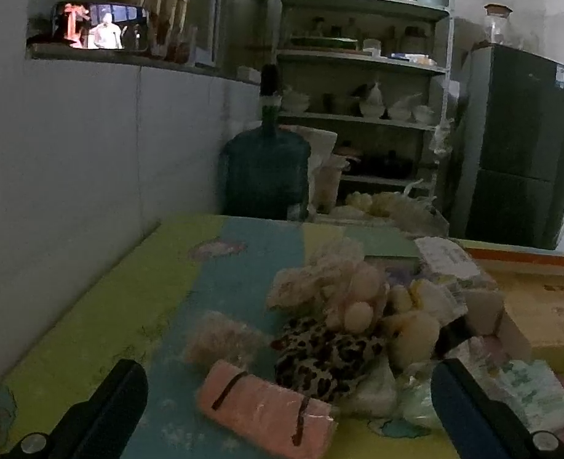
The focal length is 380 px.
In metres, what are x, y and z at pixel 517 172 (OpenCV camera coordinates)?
(1.336, -0.348, 1.836)

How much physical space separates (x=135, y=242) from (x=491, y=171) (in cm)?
193.9

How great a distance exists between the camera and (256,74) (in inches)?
66.04

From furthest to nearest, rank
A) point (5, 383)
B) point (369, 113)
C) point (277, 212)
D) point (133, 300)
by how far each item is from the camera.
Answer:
point (369, 113), point (277, 212), point (133, 300), point (5, 383)

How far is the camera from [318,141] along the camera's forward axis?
148.1 centimetres

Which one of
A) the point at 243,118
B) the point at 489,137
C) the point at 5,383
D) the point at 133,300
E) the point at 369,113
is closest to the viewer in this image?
the point at 5,383

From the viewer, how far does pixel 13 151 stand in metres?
0.270

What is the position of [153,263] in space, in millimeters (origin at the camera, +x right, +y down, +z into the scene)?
(-167, 42, 470)

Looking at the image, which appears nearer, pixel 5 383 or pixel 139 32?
pixel 5 383

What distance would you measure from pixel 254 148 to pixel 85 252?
78.1 centimetres

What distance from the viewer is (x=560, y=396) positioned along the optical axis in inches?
8.29

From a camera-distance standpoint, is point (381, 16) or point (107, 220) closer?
point (107, 220)

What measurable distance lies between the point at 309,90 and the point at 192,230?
1.845 meters

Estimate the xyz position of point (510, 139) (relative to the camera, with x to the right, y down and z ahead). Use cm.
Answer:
(126.1, -52.0, 177.9)

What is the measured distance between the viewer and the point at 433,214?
1214 mm

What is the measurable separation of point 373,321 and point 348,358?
0.036 m

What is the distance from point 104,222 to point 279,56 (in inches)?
71.97

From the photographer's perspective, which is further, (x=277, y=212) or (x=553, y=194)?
(x=553, y=194)

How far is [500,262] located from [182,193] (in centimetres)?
61.1

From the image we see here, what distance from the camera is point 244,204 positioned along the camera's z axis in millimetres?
1185

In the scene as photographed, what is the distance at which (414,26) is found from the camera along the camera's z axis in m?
2.068

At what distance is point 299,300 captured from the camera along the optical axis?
322 millimetres

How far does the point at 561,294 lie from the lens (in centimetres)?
41.6
